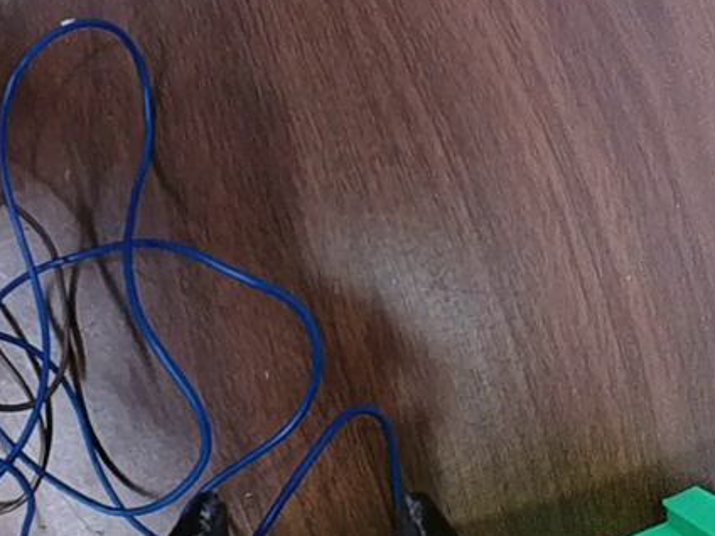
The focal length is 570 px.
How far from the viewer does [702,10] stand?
163 mm

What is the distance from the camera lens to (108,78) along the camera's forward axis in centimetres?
14.1

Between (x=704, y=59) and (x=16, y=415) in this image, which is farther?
(x=704, y=59)

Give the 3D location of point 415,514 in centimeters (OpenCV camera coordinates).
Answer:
(1.0, 4.0, 8.8)

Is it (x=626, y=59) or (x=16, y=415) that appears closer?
(x=16, y=415)

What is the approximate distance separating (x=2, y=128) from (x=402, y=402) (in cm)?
13.4

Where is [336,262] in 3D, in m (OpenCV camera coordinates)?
(-0.005, -0.002, 0.148)

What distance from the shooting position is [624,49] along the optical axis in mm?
158

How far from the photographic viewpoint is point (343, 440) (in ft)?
0.486

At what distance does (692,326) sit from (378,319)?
0.102 meters

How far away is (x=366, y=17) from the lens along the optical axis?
14.9 cm

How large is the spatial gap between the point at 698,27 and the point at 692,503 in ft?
0.511

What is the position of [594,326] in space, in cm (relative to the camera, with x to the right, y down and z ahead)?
(6.9, 1.8, 15.6)

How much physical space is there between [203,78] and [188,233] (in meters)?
0.042

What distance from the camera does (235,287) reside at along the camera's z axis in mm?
145

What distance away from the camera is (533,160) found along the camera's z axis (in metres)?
0.154

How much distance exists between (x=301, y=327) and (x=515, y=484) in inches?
3.03

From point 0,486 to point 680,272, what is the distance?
214 millimetres

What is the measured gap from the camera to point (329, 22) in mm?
148

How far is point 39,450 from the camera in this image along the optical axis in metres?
0.139
